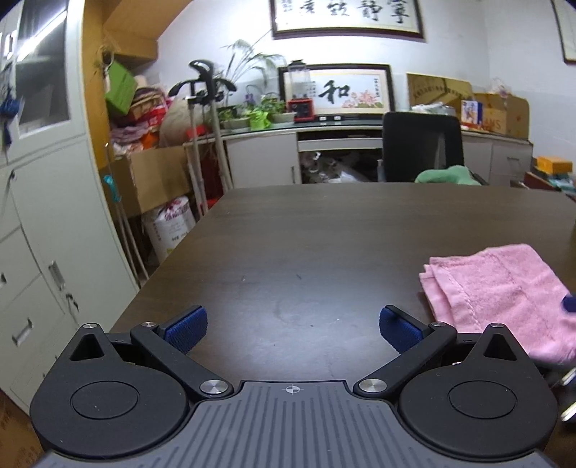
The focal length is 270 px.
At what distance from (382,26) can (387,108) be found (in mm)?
706

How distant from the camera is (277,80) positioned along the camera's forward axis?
176.5cm

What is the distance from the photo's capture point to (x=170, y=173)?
1467 millimetres

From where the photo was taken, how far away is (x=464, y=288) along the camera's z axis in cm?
20.5

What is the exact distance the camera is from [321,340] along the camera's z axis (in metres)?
0.21

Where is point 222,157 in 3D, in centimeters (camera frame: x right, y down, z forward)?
(-37.2, -44.6, 131.0)

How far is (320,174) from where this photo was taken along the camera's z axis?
157.4 cm

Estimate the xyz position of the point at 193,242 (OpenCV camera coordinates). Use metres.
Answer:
(-0.154, -0.002, 0.390)

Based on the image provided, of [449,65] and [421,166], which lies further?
[449,65]

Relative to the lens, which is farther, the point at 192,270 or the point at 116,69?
the point at 116,69

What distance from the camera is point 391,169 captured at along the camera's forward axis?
125.1cm

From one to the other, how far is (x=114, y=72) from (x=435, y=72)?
93.98 inches

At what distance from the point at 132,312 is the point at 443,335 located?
0.29 m

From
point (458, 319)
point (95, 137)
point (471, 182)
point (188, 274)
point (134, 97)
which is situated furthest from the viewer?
point (134, 97)

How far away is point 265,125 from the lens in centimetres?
148.6

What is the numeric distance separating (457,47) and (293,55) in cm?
136.9

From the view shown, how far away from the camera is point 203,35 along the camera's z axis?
1.60m

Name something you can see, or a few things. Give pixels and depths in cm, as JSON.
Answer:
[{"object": "pink towel", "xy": [504, 288], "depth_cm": 18.8}, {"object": "green cloth", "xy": [446, 176], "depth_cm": 109.3}, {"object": "dark table", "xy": [324, 234], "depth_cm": 37.2}, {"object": "black office chair", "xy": [421, 148], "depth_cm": 120.8}]
